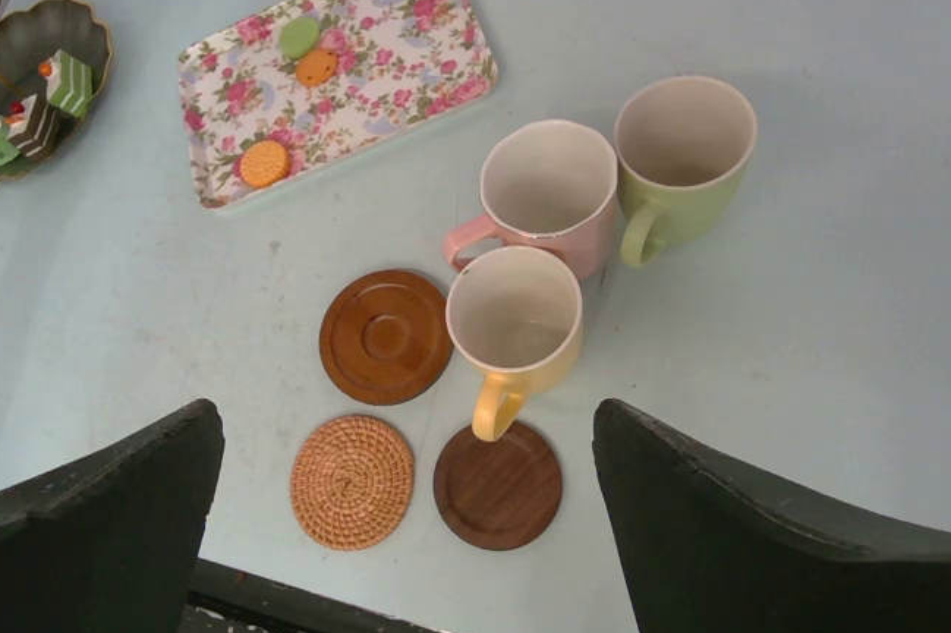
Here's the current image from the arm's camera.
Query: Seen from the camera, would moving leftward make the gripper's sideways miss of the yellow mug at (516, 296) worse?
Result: yes
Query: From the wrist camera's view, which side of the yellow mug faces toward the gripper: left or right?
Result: left
